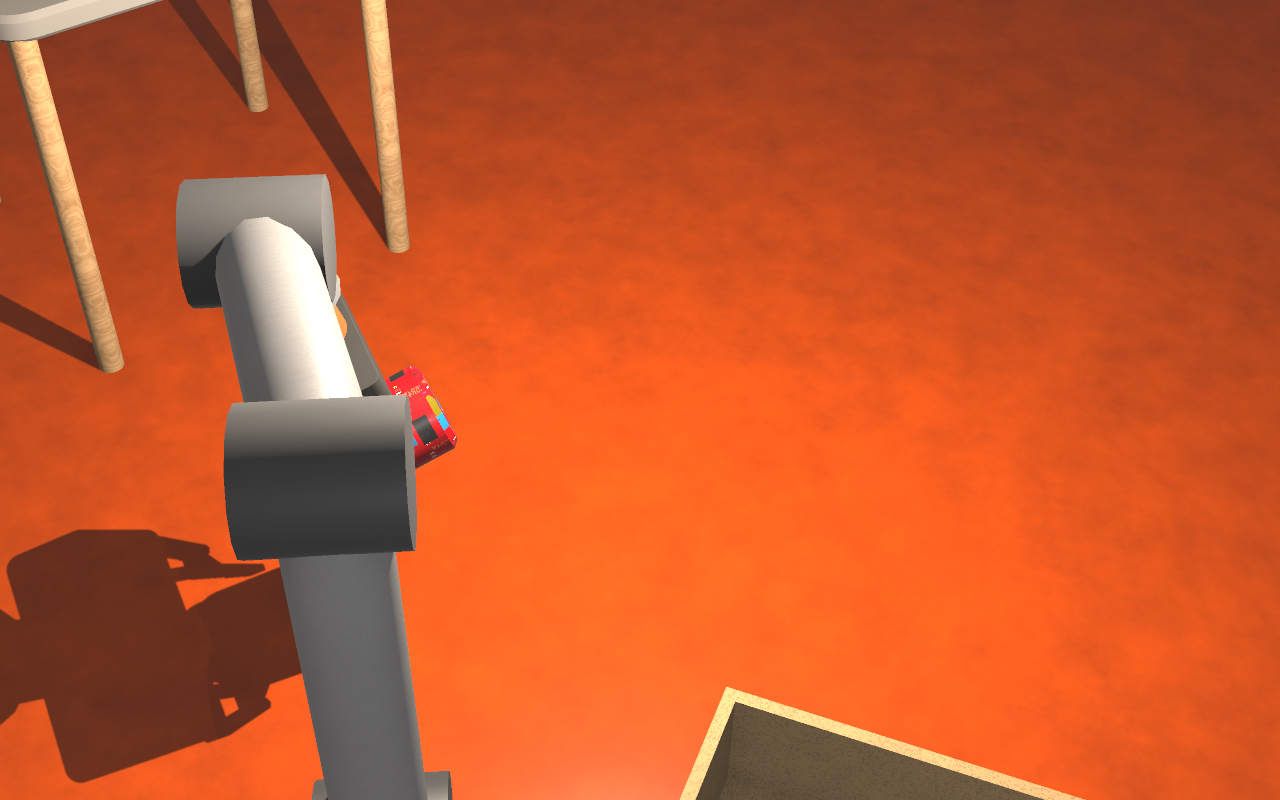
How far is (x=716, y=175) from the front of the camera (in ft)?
7.083

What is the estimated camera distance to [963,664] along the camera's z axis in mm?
1584

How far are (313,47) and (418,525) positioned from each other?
958mm

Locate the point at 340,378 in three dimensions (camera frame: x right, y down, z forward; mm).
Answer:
(-188, -14, 1023)

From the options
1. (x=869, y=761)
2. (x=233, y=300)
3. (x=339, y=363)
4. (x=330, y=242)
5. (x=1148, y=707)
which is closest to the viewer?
(x=339, y=363)

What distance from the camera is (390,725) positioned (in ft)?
3.673

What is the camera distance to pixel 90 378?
1852 millimetres

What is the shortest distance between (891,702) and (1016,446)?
1.276 feet

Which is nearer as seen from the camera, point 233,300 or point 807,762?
point 233,300

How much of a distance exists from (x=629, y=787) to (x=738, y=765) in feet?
0.334

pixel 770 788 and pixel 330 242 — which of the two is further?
pixel 770 788

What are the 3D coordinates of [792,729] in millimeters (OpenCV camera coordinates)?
(131, 283, 1399)

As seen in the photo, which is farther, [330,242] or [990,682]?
[990,682]

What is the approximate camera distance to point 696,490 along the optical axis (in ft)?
5.725

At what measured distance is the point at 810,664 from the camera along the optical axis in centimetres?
158.1

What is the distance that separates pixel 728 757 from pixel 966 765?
216mm

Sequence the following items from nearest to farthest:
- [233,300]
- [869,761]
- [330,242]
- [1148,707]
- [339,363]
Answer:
[339,363] < [233,300] < [330,242] < [869,761] < [1148,707]

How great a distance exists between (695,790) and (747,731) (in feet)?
0.343

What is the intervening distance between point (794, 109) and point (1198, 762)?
1.110m

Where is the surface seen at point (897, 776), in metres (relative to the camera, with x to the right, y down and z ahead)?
(0.220, 0.322, 1.389)

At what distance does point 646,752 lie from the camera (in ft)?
4.935

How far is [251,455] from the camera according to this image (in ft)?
3.085

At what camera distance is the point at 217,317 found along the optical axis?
193.3 cm
